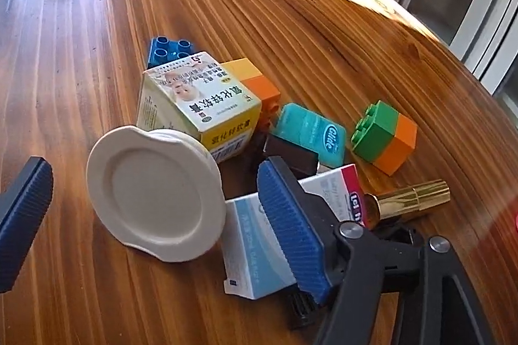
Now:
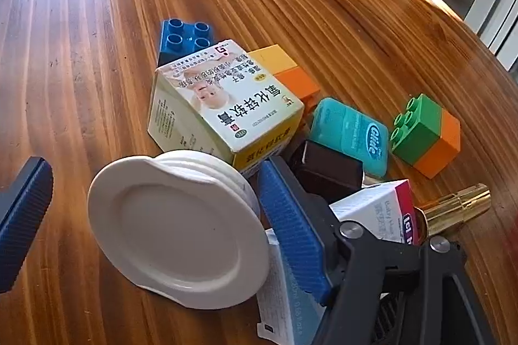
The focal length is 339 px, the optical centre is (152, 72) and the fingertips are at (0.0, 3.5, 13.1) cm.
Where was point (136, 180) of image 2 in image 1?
[125, 145]
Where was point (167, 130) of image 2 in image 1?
[151, 121]
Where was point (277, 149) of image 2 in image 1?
[242, 138]
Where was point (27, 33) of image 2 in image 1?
[37, 45]
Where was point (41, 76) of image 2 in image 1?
[48, 81]
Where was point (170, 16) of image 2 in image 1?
[158, 35]
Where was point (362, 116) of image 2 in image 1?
[322, 118]
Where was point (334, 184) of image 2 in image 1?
[292, 169]
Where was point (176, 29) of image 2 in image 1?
[162, 45]
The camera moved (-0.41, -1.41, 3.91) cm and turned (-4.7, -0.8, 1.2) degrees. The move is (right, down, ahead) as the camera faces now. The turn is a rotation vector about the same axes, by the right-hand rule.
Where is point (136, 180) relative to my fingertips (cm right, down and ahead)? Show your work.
In image 1: (125, 145)
Lens distortion: small
With the camera's turn undone = (125, 145) rotated by (4.7, 0.8, -1.2) degrees = (131, 117)
Disparity in y = 117 − 180 = -63 px
Pixels from centre = 117 − 72 = 45 px
Depth = (focal length × move down − pixels from centre × move ahead) ÷ disparity = (339 × (-1.41) − 45 × 3.91) ÷ (-63) = (-477.99 − 175.95) ÷ (-63) = -653.94 ÷ (-63) = 10.4 cm
Right of the camera = (x − centre x) × depth ÷ focal length = (136 − 152) × 10.4 ÷ 339 = -0.5 cm
Down from the camera = (y − centre y) × depth ÷ focal length = (180 − 72) × 10.4 ÷ 339 = 3.3 cm
Offset = (right, down, depth) − fingertips = (-0.5, 3.3, 10.4) − (0.0, 3.5, 13.1) = (-0.5, -0.2, -2.7) cm
Would the fingertips close on that exact spot? maybe
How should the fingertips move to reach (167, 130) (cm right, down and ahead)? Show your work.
In image 1: (151, 121)
Lens distortion: small
With the camera's turn undone = (151, 121) rotated by (4.7, 0.8, -1.2) degrees = (156, 93)
Disparity in y = 93 − 130 = -37 px
Pixels from centre = 93 − 72 = 21 px
Depth = (focal length × move down − pixels from centre × move ahead) ÷ disparity = (339 × (-1.41) − 21 × 3.91) ÷ (-37) = (-477.99 − 82.11) ÷ (-37) = -560.1 ÷ (-37) = 15.1 cm
Right of the camera = (x − centre x) × depth ÷ focal length = (167 − 152) × 15.1 ÷ 339 = 0.7 cm
Down from the camera = (y − centre y) × depth ÷ focal length = (130 − 72) × 15.1 ÷ 339 = 2.6 cm
Offset = (right, down, depth) − fingertips = (0.7, 2.6, 15.1) − (0.0, 3.5, 13.1) = (0.7, -0.9, 2.0) cm
Would the fingertips close on that exact spot? no
